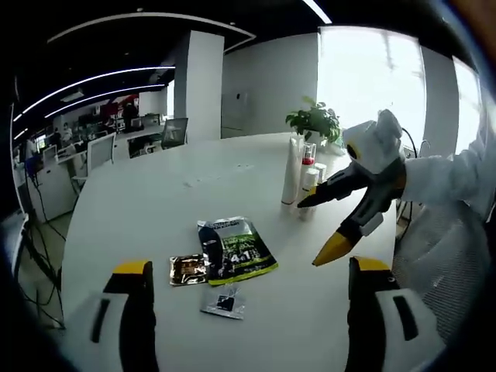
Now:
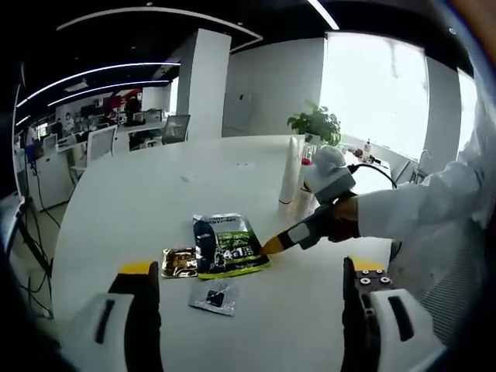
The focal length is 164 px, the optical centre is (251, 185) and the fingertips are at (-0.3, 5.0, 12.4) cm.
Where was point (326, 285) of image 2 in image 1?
[332, 285]
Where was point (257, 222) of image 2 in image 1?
[261, 224]
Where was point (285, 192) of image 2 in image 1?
[287, 193]
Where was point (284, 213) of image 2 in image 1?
[287, 214]
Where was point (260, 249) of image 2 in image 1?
[266, 251]
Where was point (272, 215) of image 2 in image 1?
[275, 217]
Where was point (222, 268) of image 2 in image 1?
[231, 273]
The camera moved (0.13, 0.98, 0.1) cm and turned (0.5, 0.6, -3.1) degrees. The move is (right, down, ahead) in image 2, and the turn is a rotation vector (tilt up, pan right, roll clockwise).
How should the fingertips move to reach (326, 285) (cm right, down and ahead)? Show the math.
Same point in image 1: (332, 285)
Lens distortion: too large to triangulate
Depth by eye ≈ 20.8 cm
Right of the camera ≈ 12.1 cm
Down from the camera ≈ 16.0 cm
From the fingertips = (right, down, depth) - fingertips = (12.1, 16.0, 20.8) - (-0.3, 5.0, 12.4) = (12.4, 11.0, 8.4) cm
Would closing now pinch that exact spot? no
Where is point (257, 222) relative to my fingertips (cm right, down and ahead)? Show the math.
Same point in image 1: (261, 224)
Lens distortion: small
Without the rotation = (261, 224) rotated by (-0.5, -0.6, 3.1) degrees = (257, 226)
Shift in y = 226 - 222 = 4 px, too small to triangulate
Depth by eye ≈ 35.0 cm
Right of the camera = (x - centre x) * depth / focal length = (257 - 251) * 35.0 / 164 = 1.3 cm
Down from the camera = (y - centre y) * depth / focal length = (222 - 185) * 35.0 / 164 = 7.9 cm
From the fingertips = (right, down, depth) - fingertips = (1.3, 7.9, 35.0) - (-0.3, 5.0, 12.4) = (1.6, 2.9, 22.6) cm
Would closing now pinch that exact spot? no
